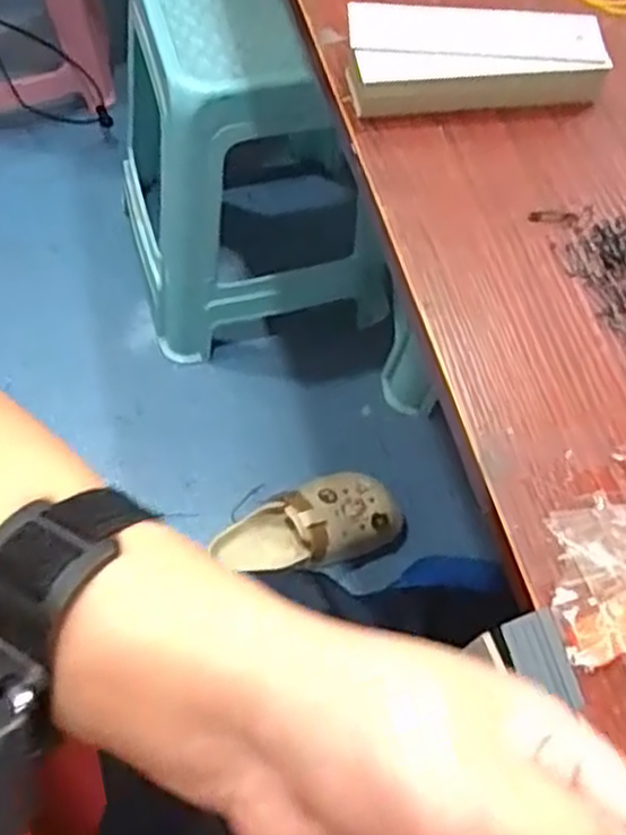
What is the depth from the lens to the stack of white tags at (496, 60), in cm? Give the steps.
Edges: (349, 62), (611, 62)
True size parallel to the image plane ≈ 13.0 cm
Apparent size = 611 − 349 = 262 px
Focal length ≈ 820 px
Distance from the camera = focal length × true size / apparent size = 820 × 13.0 / 262 = 40.7 cm
